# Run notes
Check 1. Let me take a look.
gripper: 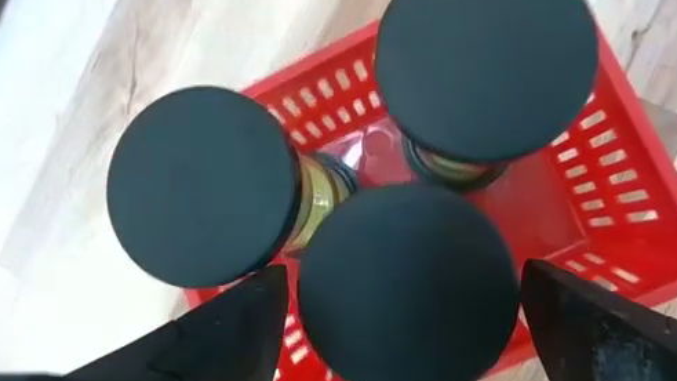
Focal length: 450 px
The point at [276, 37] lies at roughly 21 centimeters from the camera.
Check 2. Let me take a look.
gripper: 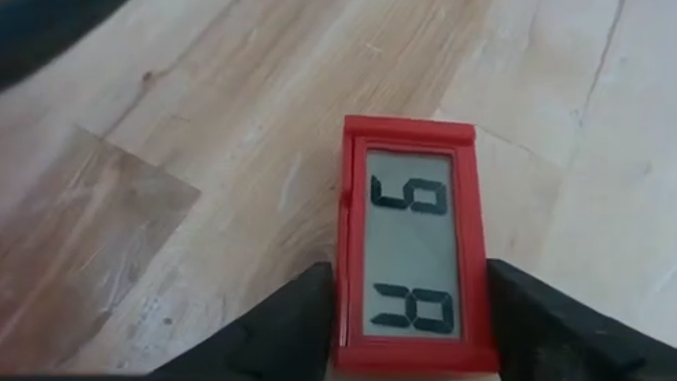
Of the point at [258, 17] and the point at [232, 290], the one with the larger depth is the point at [258, 17].
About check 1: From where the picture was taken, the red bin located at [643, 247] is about 14 centimeters away.
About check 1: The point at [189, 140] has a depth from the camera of 10 centimeters.
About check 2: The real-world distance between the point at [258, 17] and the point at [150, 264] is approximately 8 centimeters.
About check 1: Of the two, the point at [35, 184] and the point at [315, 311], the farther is the point at [35, 184].
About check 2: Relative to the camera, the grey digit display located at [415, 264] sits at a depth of 10 centimeters.
